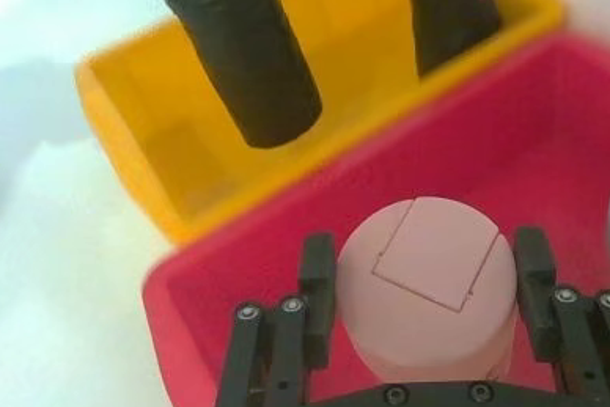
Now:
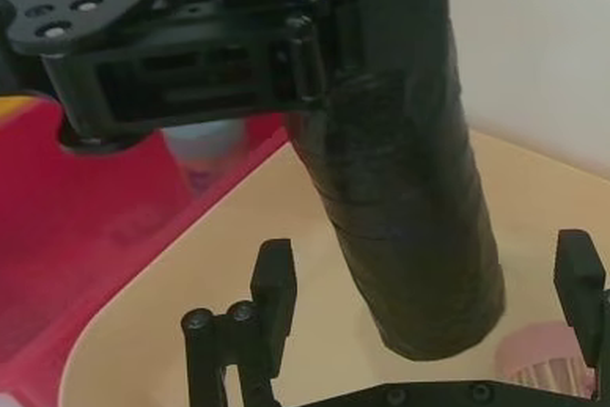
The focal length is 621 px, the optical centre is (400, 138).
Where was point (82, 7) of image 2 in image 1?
on the gripper
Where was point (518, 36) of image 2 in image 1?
out of view
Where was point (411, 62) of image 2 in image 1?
moved
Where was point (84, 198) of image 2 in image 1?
hidden
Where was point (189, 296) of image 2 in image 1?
out of view
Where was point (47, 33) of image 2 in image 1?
on the gripper
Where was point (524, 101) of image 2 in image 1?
out of view
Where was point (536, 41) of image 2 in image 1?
out of view
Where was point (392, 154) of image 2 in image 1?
moved
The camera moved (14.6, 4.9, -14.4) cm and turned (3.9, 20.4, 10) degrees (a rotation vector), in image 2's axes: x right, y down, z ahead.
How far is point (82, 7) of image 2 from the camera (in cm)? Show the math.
Match in image 1: it moves with the camera, so can't triangulate
Estimated depth ~ 12.6 cm
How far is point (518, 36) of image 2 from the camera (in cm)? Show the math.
Match in image 1: out of view, so can't triangulate
Estimated depth ~ 33.6 cm
